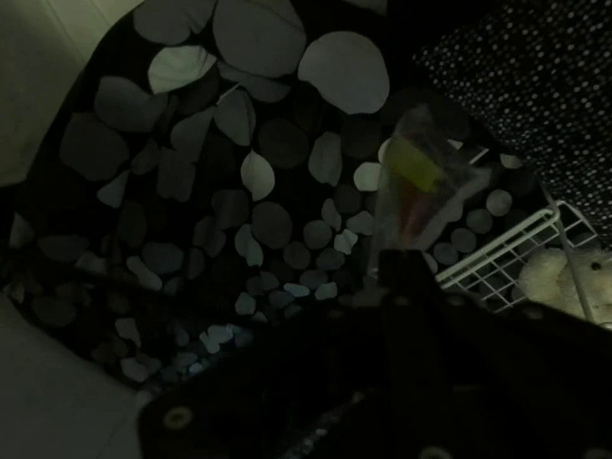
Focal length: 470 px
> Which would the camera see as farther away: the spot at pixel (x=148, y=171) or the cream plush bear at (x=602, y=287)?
the spot at pixel (x=148, y=171)
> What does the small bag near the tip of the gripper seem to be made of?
It seems to be made of clear plastic.
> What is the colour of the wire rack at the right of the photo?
White
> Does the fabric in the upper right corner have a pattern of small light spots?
Yes, it does.
